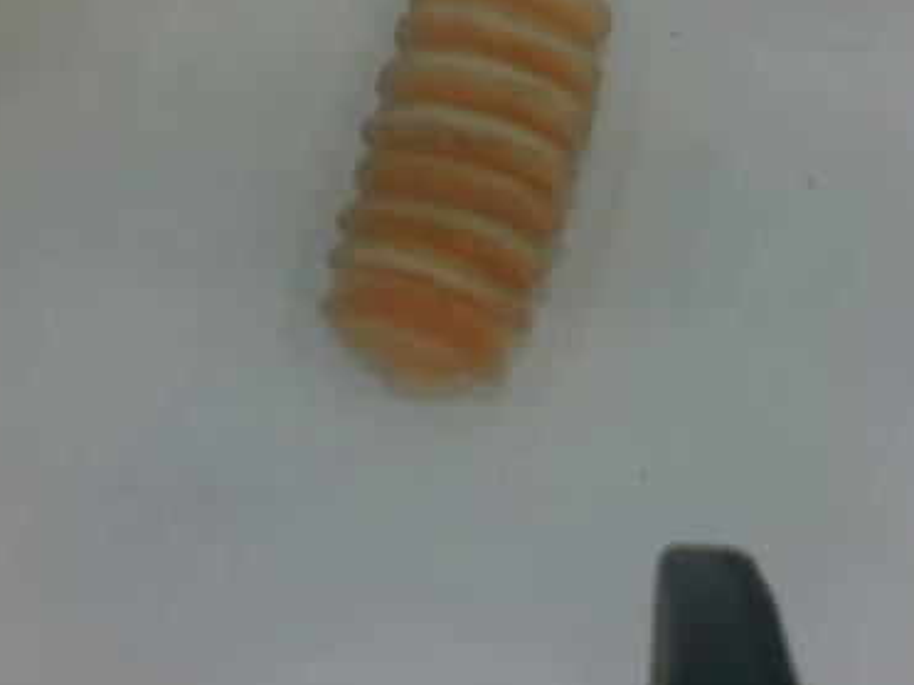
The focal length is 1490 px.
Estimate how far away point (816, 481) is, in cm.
42.6
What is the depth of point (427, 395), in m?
0.439
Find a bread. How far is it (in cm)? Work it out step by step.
Location: (464, 151)
Edges: (366, 131), (573, 187)
Apparent span = √((573 − 366)² + (187 − 131)²) = 214 px
True span ≈ 6.3 cm
Depth = focal length × true span / apparent span = 1490 × 6.3 / 214 = 43.9 cm
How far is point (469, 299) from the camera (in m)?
0.412
